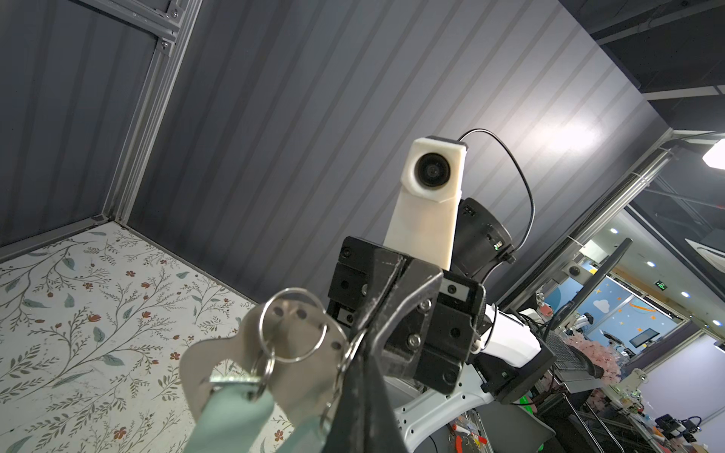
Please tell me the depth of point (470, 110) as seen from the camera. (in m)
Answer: It's about 0.574 meters away.
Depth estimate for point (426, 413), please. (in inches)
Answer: Depth: 17.5 inches.
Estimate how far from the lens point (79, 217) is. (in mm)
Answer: Around 596 millimeters.
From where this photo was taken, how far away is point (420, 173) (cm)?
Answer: Close to 16.2 centimeters.
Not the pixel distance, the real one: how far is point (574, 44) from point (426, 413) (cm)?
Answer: Straight line: 74.1 centimeters.
